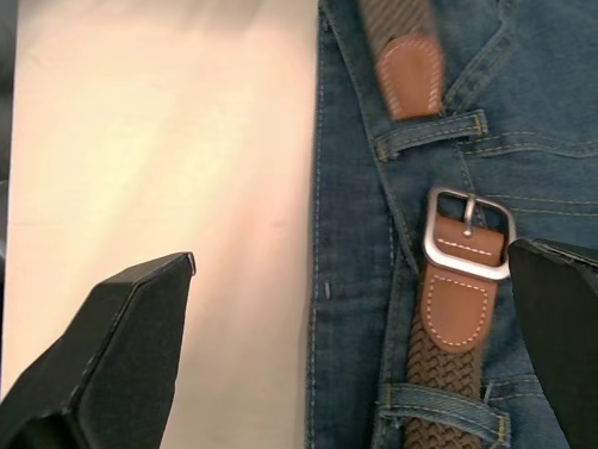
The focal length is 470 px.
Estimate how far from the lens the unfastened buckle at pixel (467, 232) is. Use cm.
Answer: 17.2 cm.
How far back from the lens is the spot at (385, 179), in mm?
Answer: 194 mm.
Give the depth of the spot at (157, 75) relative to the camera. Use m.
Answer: 0.227 m.
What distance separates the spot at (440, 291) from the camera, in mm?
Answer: 165 mm.
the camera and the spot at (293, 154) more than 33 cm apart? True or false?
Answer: False.
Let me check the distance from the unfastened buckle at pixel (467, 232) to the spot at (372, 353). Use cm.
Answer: 5.7 cm.
